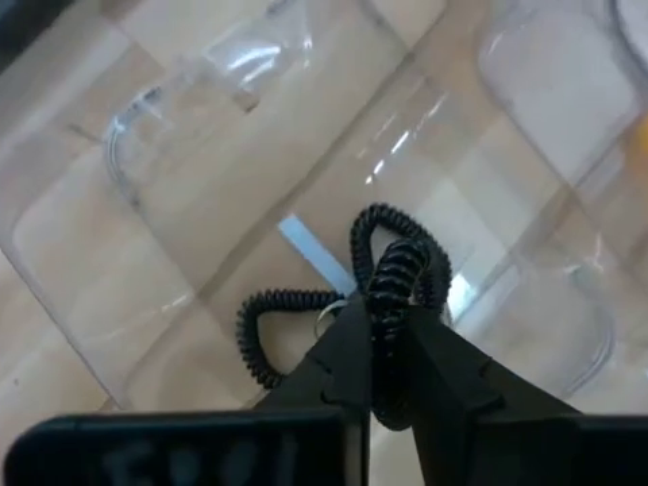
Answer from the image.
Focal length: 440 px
How much distance separates the camera from the point at column 267, row 126?
Options: 204 millimeters | 57 millimeters | 108 millimeters | 31 millimeters
Answer: 204 millimeters
Would you say the point at column 527, row 393 is behind the point at column 111, row 99, depth-wise, from the camera's view?
Options: Yes | No
Answer: No
Estimate the distance from the camera to the point at column 562, row 319.
Options: 371 millimeters | 195 millimeters | 102 millimeters | 707 millimeters
Answer: 195 millimeters
Say whether the point at column 450, row 85 is located less than 380 millimeters from the camera that shot this.
Options: No | Yes
Answer: Yes
